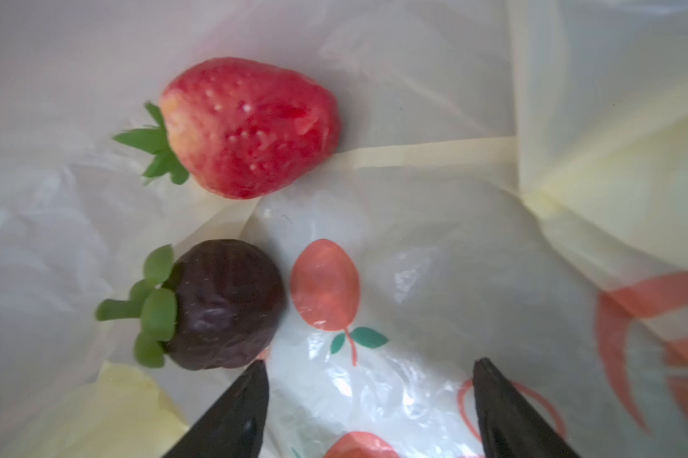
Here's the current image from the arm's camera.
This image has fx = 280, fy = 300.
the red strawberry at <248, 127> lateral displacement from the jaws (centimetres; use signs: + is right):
-4.6
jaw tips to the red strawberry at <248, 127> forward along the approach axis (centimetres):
5.1
